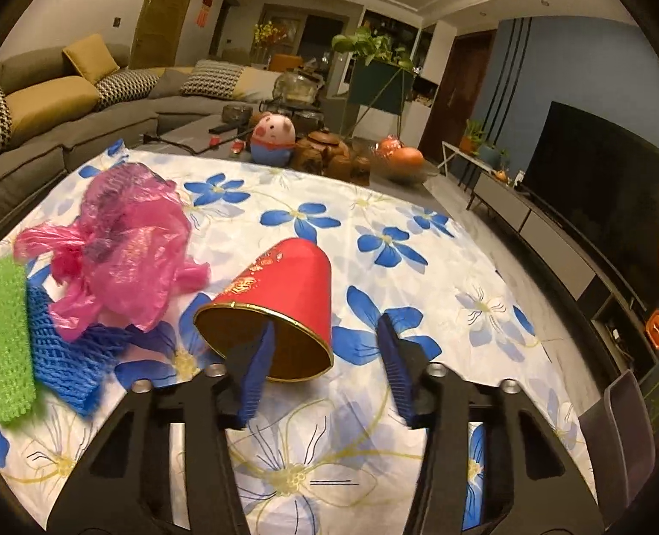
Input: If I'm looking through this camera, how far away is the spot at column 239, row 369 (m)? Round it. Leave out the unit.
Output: 0.08
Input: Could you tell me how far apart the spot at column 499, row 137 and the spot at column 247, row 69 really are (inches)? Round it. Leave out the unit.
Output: 95
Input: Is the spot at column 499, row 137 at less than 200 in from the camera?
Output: Yes
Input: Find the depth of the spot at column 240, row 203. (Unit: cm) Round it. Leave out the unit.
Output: 31
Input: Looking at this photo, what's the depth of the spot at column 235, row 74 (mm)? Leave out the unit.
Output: 1204
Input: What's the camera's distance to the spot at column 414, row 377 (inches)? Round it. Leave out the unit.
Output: 3
